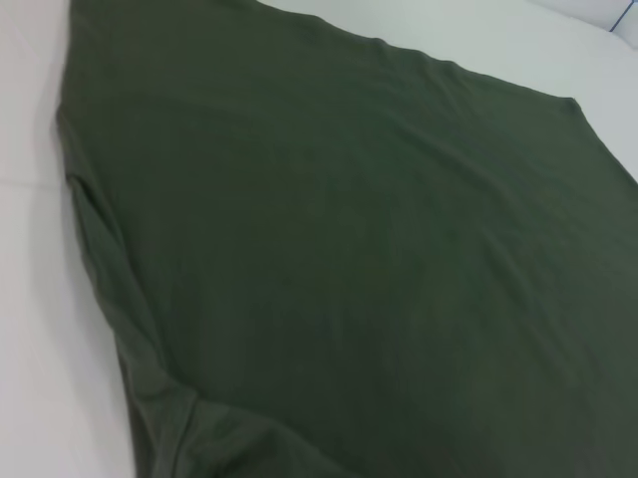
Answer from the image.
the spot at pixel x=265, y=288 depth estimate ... 11.7in
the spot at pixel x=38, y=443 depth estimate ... 8.1in
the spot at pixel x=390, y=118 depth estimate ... 18.7in
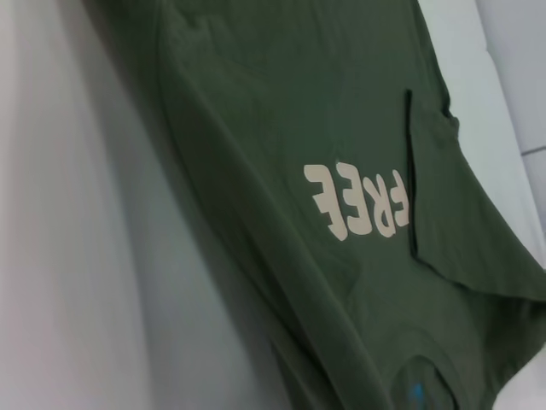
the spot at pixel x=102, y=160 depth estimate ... 8.5in
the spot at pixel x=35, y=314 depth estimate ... 6.9in
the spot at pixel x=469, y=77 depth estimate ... 28.6in
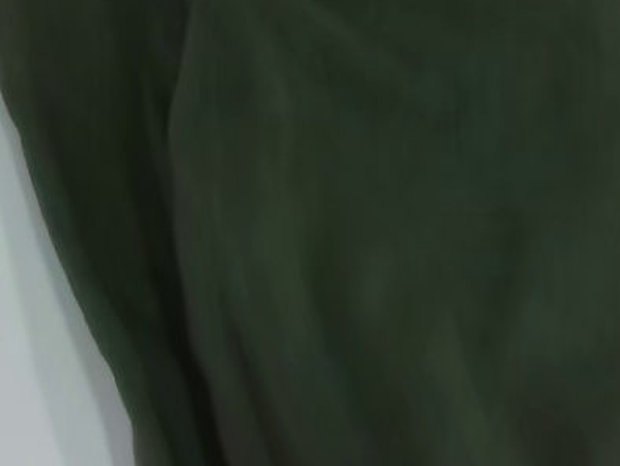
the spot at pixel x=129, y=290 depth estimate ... 8.6in
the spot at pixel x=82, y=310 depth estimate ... 8.3in
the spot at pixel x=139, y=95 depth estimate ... 9.6in
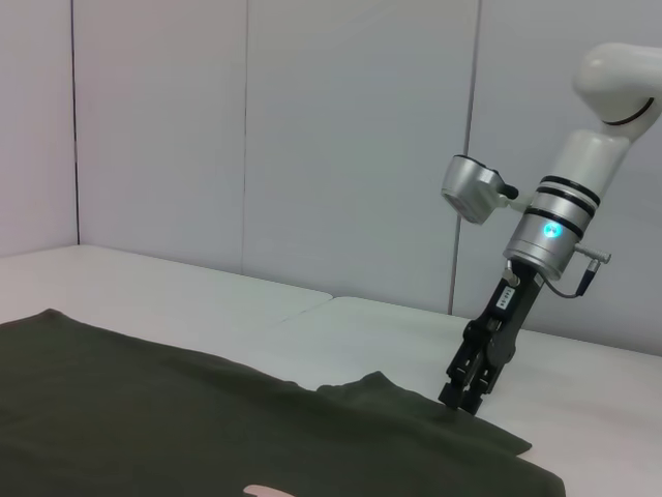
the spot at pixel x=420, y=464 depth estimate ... 19.7in
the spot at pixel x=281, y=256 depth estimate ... 41.3in
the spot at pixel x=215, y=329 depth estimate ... 31.7in
